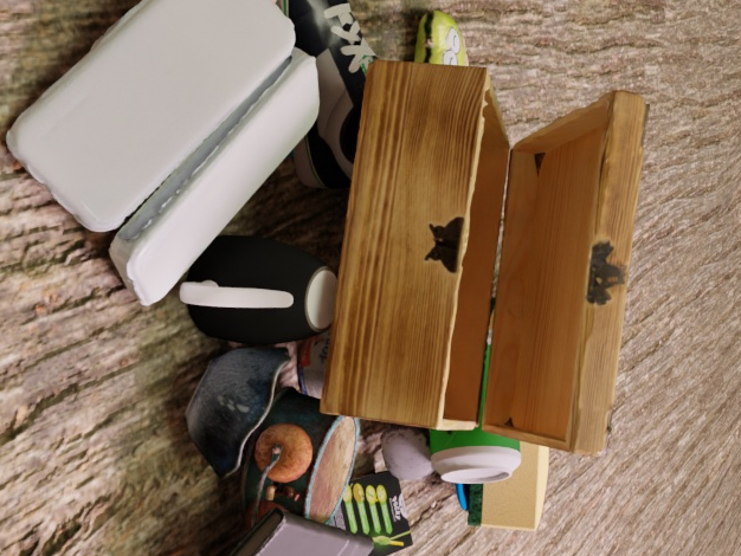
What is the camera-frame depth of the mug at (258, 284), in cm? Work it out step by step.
Opposite edges: (180, 289), (337, 288)
True span across the line of sight ≈ 12.0 cm
Span in pixels = √((337 − 180)² + (289 − 288)²) = 157 px
Focal length ≈ 1090 px
Depth = focal length × true span ÷ span in pixels = 1090 × 12.0 ÷ 157 = 83.3 cm
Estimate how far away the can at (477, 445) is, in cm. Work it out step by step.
Opposite edges: (486, 347), (486, 483)
True span across the line of sight ≈ 13.3 cm
Span in pixels = 483 − 347 = 136 px
Depth = focal length × true span ÷ span in pixels = 1090 × 13.3 ÷ 136 = 106.6 cm
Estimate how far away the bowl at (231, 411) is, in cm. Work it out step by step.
Opposite edges: (284, 348), (215, 472)
True span across the line of sight ≈ 11.0 cm
Span in pixels = √((284 − 215)² + (472 − 348)²) = 142 px
Depth = focal length × true span ÷ span in pixels = 1090 × 11.0 ÷ 142 = 84.4 cm
